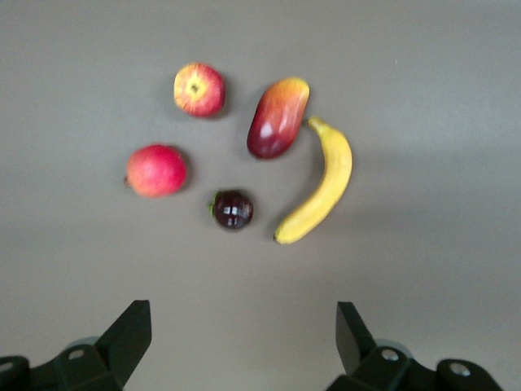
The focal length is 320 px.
Input: Which side of the frame, left or right, would you cut away to lose the red-and-yellow mango-like fruit at (279, 116) while keeping the apple?
Output: right
Input: Supposing the image were spun a quarter turn four times, would the apple lie to the right or left of the red-and-yellow mango-like fruit at (279, 116)?
Output: left
Input: If you reflected this image in a mirror held along its side edge, would the reflection show the yellow banana to the left or right of the dark plum?
Output: left
Input: If the plain pink-red fruit at (157, 171) slid steadily leftward across the picture while the yellow banana stayed put, would their side-to-side gap shrink at first?
Output: no
Input: Which thirds line could the plain pink-red fruit at (157, 171) reach without crossing the centre of the frame: right or left?
Output: left
